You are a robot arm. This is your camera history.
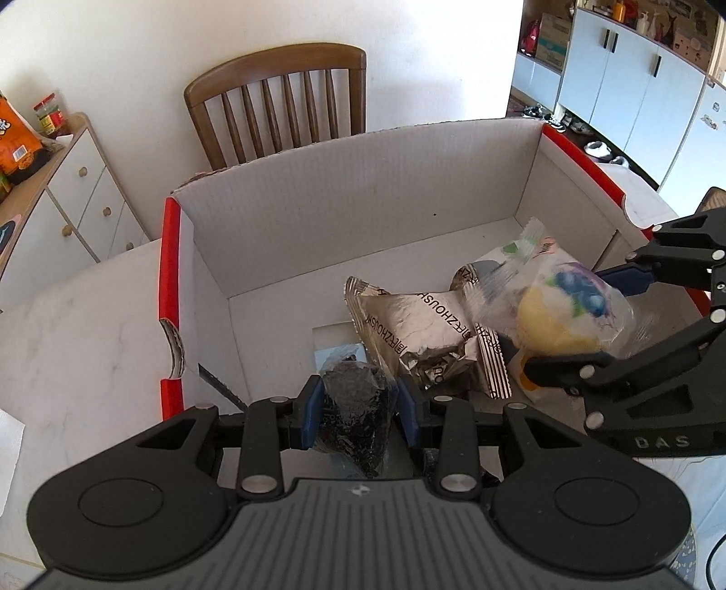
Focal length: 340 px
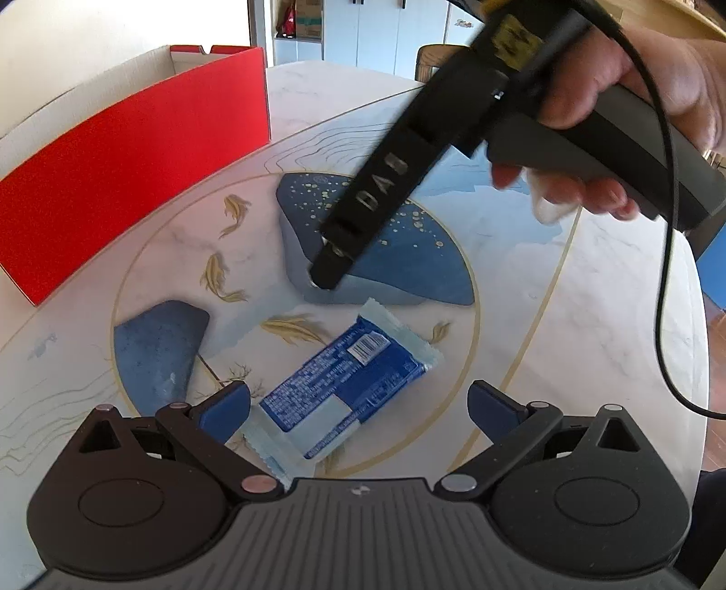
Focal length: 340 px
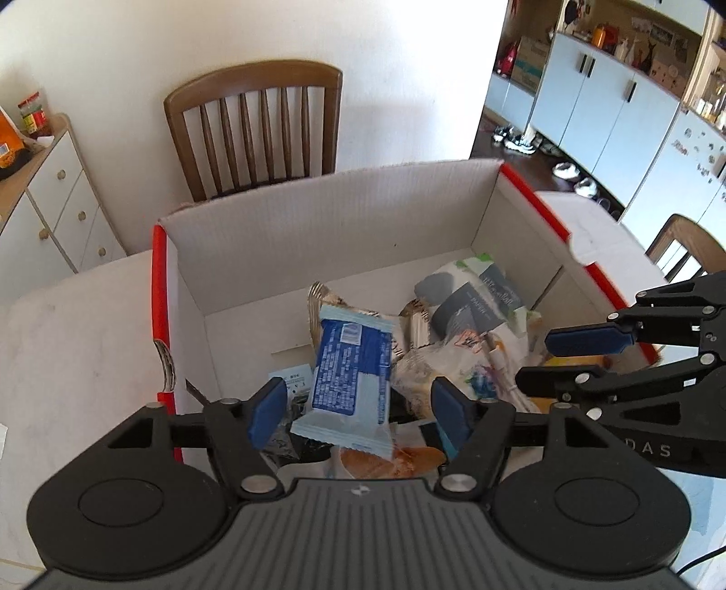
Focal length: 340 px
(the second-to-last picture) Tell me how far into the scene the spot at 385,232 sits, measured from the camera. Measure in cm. 23.1
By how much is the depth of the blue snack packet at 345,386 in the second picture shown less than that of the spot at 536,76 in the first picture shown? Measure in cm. 140.2
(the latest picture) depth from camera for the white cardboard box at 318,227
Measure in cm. 23.6
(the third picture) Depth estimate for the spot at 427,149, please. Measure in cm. 103.4
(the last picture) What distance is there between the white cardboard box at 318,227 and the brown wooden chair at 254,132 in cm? 68.2
